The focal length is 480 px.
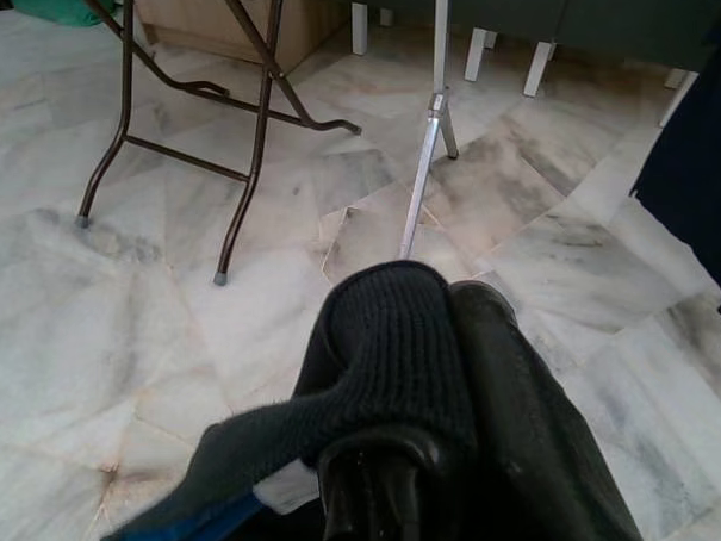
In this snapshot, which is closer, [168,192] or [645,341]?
[645,341]

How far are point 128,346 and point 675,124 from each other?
1.110 metres

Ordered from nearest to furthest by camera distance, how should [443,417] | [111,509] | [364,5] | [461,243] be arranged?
[443,417] → [111,509] → [461,243] → [364,5]

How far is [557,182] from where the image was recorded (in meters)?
1.222

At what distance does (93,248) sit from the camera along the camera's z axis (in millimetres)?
1080

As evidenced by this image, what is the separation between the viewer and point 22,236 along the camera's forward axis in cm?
110.5

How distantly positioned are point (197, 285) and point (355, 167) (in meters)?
0.507

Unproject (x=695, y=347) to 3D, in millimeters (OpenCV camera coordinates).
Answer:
(648, 149, 937)

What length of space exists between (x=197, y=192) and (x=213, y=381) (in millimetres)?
521

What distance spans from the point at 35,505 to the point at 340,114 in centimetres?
113.8

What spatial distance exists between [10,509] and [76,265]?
19.36 inches

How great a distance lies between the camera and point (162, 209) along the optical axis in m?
1.155

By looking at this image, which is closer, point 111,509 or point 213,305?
point 111,509

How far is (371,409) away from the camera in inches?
3.05

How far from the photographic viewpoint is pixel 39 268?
1.046 metres

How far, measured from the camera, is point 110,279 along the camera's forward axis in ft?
3.366

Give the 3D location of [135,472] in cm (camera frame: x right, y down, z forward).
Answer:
(-37.1, 33.2, 79.0)

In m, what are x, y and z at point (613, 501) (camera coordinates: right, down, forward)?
(0.038, 0.035, 0.073)

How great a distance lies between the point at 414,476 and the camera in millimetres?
73

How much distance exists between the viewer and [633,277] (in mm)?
1038

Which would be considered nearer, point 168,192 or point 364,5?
point 168,192

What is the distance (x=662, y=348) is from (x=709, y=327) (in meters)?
0.124

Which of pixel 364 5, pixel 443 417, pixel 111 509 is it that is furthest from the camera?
pixel 364 5
